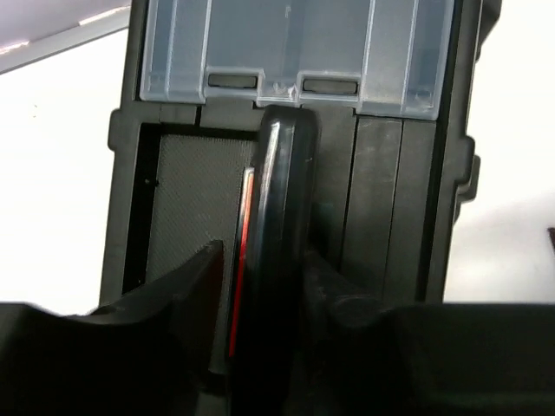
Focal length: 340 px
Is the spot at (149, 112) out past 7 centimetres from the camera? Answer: Yes
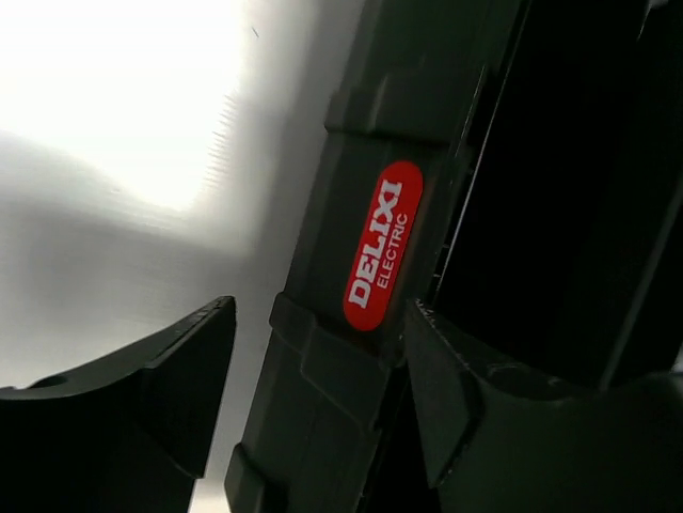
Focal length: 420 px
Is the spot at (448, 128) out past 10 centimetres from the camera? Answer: Yes
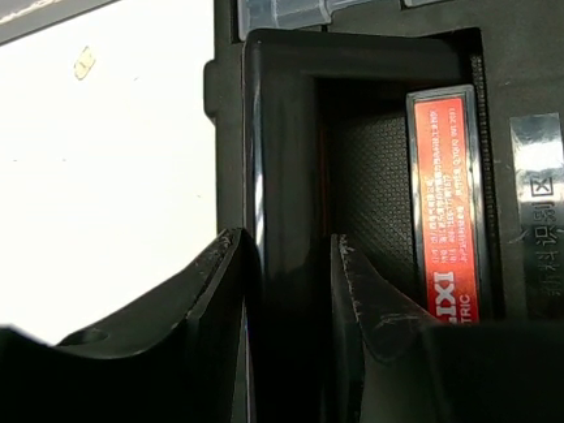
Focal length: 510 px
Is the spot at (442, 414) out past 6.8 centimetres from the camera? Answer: No
